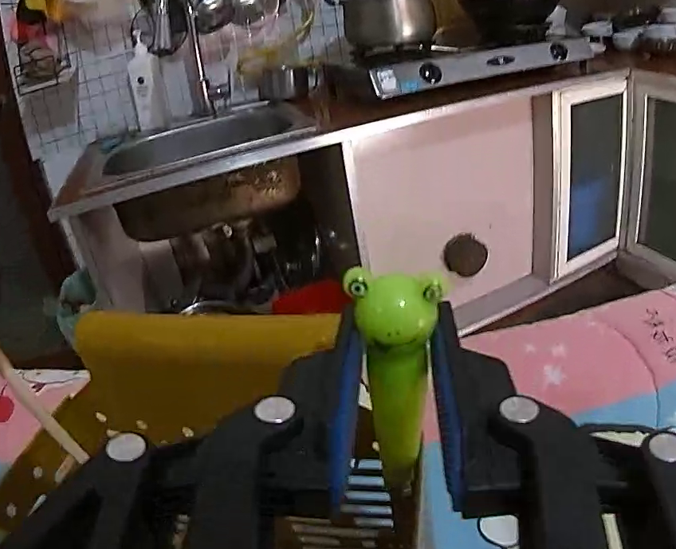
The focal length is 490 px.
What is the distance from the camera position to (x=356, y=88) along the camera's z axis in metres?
1.12

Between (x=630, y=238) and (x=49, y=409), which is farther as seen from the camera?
(x=630, y=238)

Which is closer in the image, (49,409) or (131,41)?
(49,409)

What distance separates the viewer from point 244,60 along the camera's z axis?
1.31m

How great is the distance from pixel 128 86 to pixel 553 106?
1200 mm

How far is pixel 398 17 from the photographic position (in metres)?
1.06

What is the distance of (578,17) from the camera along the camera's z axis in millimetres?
1587

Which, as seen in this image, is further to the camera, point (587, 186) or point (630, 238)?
point (630, 238)

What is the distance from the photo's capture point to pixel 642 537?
0.05m

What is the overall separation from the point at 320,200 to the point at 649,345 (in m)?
0.99

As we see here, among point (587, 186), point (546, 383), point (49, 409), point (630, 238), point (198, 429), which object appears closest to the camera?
point (198, 429)

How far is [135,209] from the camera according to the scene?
992mm

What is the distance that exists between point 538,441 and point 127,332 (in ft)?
0.48

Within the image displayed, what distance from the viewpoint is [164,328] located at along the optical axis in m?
0.17

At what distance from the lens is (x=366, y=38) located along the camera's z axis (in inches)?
43.82

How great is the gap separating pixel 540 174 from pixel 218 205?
33.96 inches

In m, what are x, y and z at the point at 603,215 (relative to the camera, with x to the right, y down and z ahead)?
(0.834, -0.163, 1.381)

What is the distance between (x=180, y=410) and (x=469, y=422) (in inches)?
5.04

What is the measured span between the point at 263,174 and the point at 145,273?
657 millimetres

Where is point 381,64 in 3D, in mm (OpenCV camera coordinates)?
(95, -478, 1051)

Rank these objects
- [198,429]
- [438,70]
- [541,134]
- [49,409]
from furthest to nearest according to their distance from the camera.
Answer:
[541,134], [438,70], [49,409], [198,429]

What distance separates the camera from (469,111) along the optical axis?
43.34 inches

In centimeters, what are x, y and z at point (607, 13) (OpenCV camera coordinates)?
(110.8, -105.3, 159.6)
